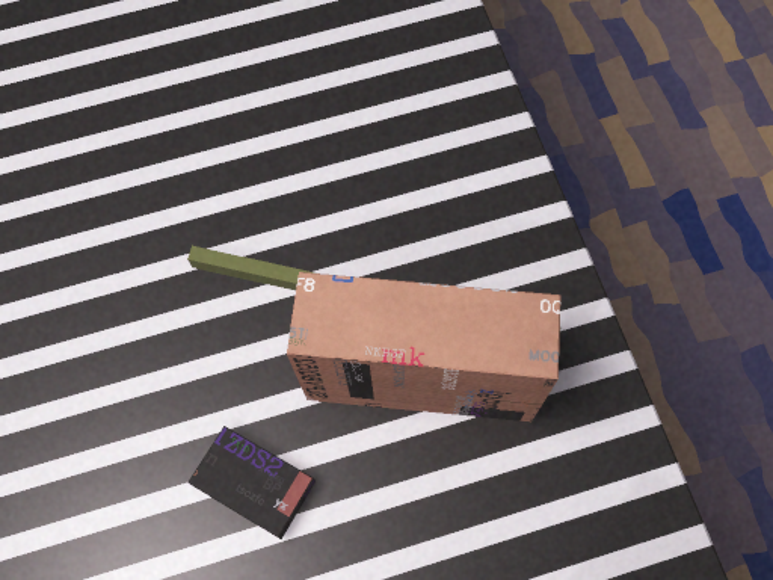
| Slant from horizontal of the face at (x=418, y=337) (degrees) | 0° |
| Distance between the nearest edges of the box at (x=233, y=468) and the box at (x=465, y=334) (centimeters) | 4.1 cm |
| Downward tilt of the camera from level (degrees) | 69° |
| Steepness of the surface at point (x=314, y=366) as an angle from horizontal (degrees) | 90° |
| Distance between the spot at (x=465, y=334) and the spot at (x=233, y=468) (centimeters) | 17.2 cm |
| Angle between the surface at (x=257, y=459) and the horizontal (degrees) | 0° |
